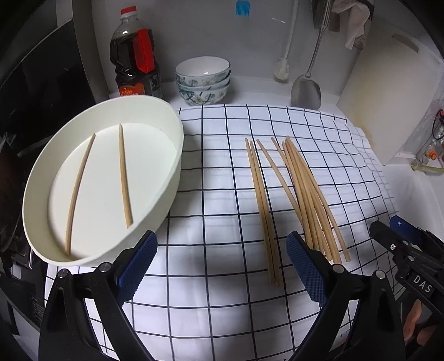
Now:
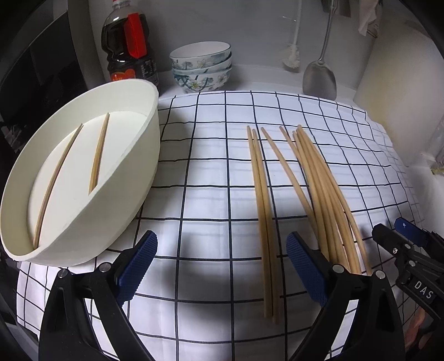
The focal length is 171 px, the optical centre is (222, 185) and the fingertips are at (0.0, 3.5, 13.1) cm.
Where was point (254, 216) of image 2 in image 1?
[255, 210]
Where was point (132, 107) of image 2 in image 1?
[147, 120]
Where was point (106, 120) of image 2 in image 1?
[121, 131]
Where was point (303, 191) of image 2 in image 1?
[291, 190]
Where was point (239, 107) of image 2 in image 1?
[238, 120]
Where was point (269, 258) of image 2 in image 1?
[269, 240]
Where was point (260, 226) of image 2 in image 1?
[261, 217]
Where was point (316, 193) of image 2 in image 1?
[300, 191]
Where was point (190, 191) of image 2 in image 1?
[206, 194]
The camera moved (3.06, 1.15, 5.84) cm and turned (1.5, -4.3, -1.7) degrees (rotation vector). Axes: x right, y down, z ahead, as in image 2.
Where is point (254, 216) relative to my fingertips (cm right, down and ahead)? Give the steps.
In image 1: (255, 210)
Lens distortion: too large to triangulate
Depth: about 16.7 cm
Right of the camera = (x - centre x) * depth / focal length = (254 - 222) * 16.7 / 171 = 3.1 cm
Down from the camera = (y - centre y) * depth / focal length = (216 - 185) * 16.7 / 171 = 3.0 cm
From the fingertips = (right, down, depth) - fingertips = (3.1, 3.0, 16.7) - (0.0, 3.5, 13.1) = (3.1, -0.5, 3.6) cm
Is that point where the fingertips would close? no
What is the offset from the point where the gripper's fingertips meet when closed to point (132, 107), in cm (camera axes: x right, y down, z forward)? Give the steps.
In image 1: (147, 120)
Lens distortion: too large to triangulate
Depth: about 22.7 cm
Right of the camera: about -14.6 cm
Down from the camera: about -12.8 cm
From the fingertips = (right, down, depth) - fingertips = (-14.6, -12.8, 22.7) - (0.0, 3.5, 13.1) = (-14.6, -16.3, 9.6) cm
Is that point where the fingertips would close? no
